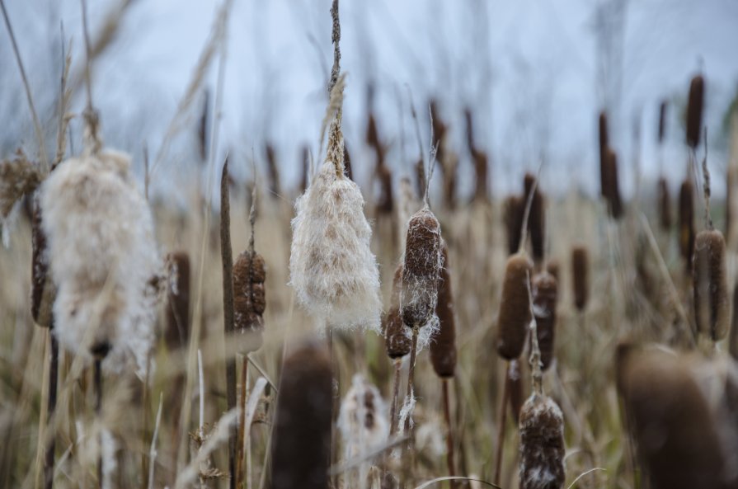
the dark brown seed pod at (445, 326) real-world length	5 inches
true length of the wispy seed fluff at (101, 260)	7 inches
the wispy seed fluff at (101, 260) width across	3 inches
proximity winner the bursting cattail seed head at (334, 247) vs the cattail stem at (501, 425)	the bursting cattail seed head
distance the bursting cattail seed head at (334, 247) to the wispy seed fluff at (101, 260)	7 inches
the bursting cattail seed head at (334, 247) longest dimension	7 inches
